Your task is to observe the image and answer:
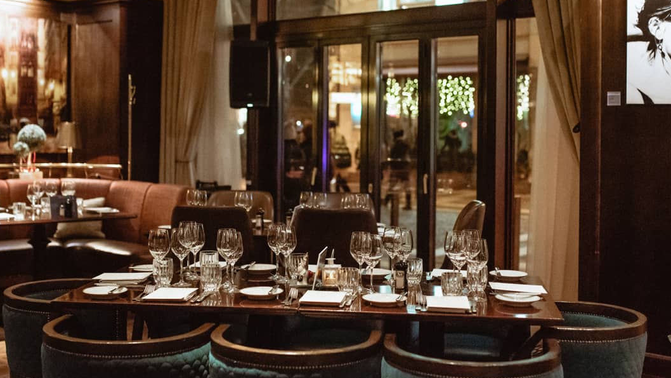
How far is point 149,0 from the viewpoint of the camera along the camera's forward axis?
8842 millimetres

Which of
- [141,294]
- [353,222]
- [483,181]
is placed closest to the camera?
[141,294]

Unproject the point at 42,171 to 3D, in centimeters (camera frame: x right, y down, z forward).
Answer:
(-300, -18, 874)

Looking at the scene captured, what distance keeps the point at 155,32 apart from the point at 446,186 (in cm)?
371

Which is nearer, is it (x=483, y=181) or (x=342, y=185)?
(x=483, y=181)

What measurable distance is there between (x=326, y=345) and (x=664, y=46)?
7.93ft

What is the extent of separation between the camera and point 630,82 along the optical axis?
15.3 feet

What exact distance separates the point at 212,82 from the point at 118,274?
205 inches

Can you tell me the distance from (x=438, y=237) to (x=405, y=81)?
1.78m

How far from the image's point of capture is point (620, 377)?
321 cm

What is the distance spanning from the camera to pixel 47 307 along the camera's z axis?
3.51m

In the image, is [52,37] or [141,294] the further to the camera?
[52,37]

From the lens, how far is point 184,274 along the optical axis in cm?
378

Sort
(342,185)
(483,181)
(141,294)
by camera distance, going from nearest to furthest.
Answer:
(141,294)
(483,181)
(342,185)

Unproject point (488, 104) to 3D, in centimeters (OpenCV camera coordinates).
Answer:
(112, -62, 626)

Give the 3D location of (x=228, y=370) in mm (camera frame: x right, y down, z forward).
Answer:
(-361, 608, 2854)

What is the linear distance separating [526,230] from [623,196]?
1748mm

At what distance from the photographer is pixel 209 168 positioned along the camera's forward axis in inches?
345

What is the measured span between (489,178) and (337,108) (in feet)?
6.67

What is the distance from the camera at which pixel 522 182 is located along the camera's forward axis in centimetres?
636

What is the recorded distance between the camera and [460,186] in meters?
7.02

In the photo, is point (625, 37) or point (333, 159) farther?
point (333, 159)

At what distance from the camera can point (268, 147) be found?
27.1ft
